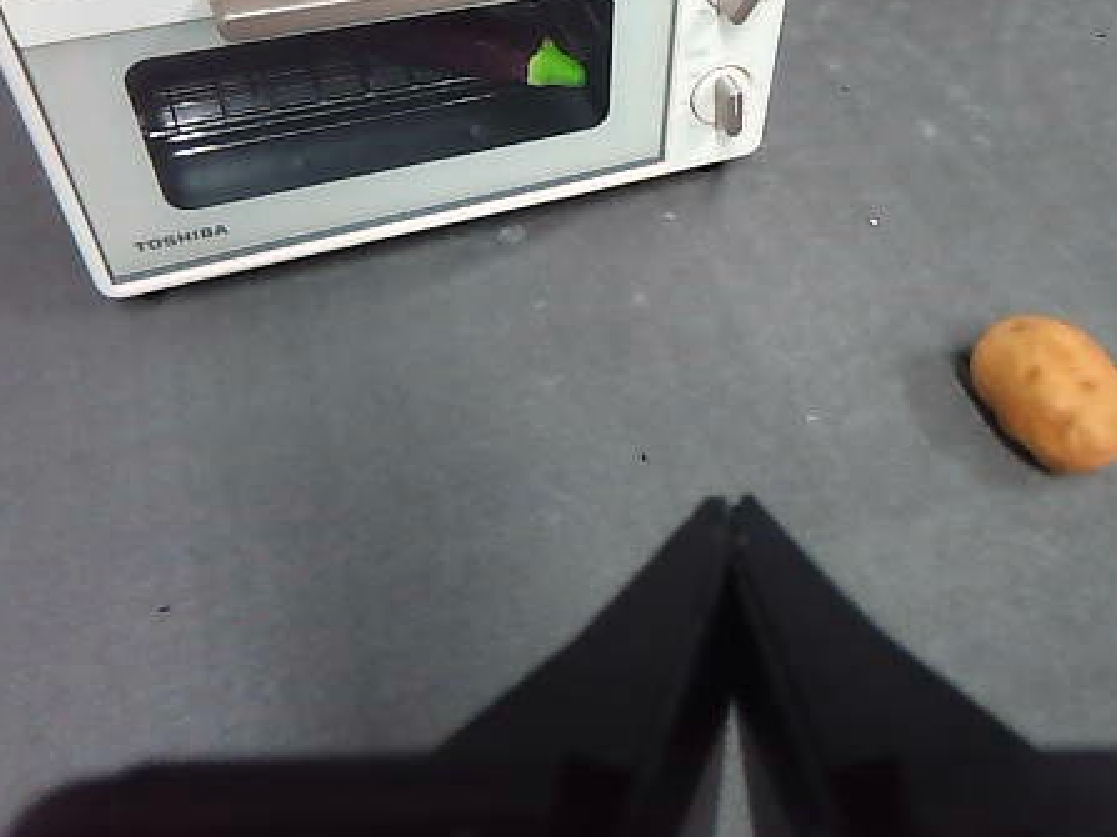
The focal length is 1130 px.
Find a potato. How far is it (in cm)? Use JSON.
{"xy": [1055, 393], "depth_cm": 55.0}
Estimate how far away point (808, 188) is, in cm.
70.7
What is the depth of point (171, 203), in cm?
53.4
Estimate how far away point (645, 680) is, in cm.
8.8
